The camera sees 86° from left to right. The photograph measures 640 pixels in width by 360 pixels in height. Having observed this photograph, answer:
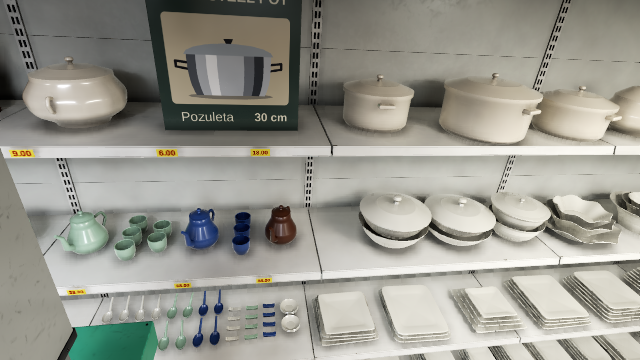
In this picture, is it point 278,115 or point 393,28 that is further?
point 393,28

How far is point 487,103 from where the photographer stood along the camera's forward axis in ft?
3.18

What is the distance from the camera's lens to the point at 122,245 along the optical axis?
1.15 metres

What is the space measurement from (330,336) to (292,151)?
84.7 cm

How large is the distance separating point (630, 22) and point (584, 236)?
0.84 m

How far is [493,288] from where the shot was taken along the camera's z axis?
65.33 inches

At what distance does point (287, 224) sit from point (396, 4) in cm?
83.8

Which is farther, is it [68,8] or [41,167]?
[41,167]

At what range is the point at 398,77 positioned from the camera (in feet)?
4.21

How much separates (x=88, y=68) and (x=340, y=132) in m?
0.70

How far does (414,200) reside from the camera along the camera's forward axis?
130.7 centimetres

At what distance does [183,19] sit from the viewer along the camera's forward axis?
0.84m

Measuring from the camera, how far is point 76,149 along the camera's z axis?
83.7cm

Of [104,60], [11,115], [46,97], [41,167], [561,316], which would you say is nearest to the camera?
[46,97]

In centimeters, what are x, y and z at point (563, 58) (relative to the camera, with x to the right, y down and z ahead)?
(94.5, -47.2, 134.5)

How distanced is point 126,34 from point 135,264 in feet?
2.40

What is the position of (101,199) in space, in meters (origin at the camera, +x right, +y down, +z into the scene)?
(-0.842, 0.075, 1.336)

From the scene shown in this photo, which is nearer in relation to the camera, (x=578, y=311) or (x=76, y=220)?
(x=76, y=220)

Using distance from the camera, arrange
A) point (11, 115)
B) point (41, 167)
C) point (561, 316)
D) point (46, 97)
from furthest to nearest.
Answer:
point (561, 316)
point (41, 167)
point (11, 115)
point (46, 97)

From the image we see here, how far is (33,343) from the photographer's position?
414 millimetres

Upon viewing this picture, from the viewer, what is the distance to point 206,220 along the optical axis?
1.18 meters

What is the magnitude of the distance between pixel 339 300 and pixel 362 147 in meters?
0.87

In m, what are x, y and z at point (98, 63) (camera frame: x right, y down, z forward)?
(-0.712, -0.375, 1.114)
